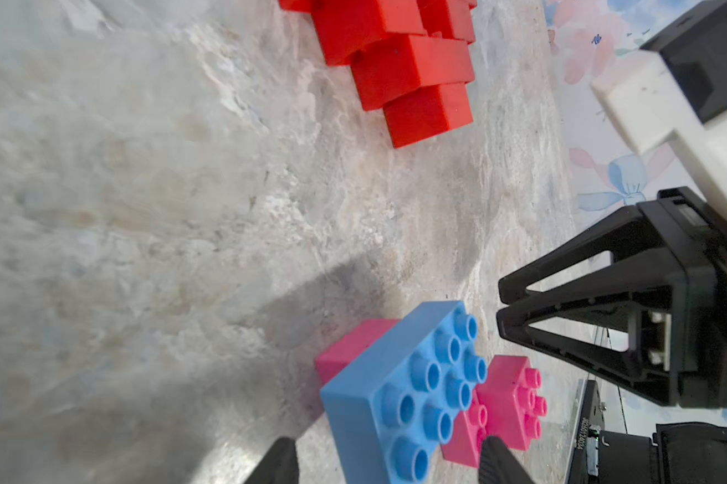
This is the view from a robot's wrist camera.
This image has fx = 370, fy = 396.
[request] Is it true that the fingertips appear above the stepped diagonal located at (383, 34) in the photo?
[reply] No
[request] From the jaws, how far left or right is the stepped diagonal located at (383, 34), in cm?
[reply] Left: 0.3 centimeters
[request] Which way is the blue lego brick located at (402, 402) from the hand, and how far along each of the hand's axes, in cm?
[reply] Right: 0.3 centimeters; up: 0.6 centimeters; forward: 0.8 centimeters
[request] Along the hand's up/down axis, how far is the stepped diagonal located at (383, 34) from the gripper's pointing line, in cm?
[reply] Up: 8.9 centimeters
